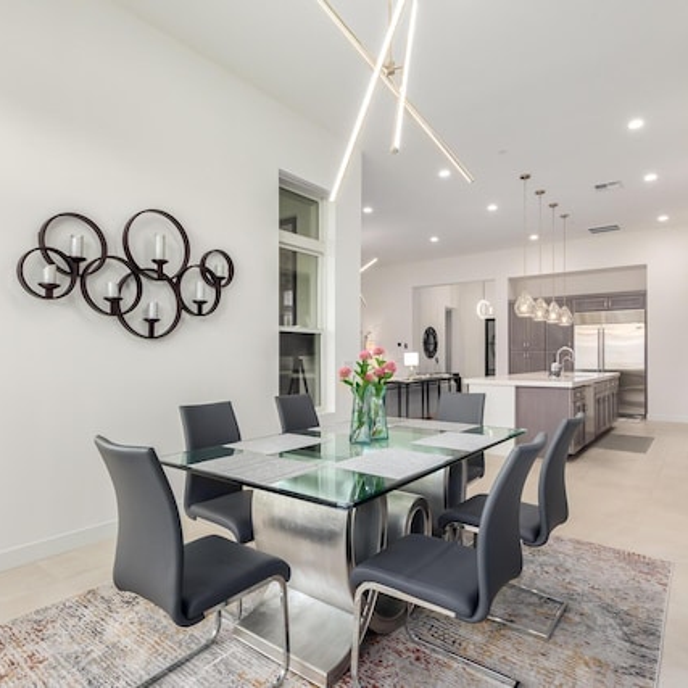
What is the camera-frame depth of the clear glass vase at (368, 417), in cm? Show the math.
Edges: (368, 385), (368, 443)
True size parallel to the image plane ~ 30.5 cm
Size in pixels = 443 - 385 = 58 px
Focal length ~ 490 px
Distance = focal length * true size / size in pixels = 490 * 30.5 / 58 = 257.7 cm
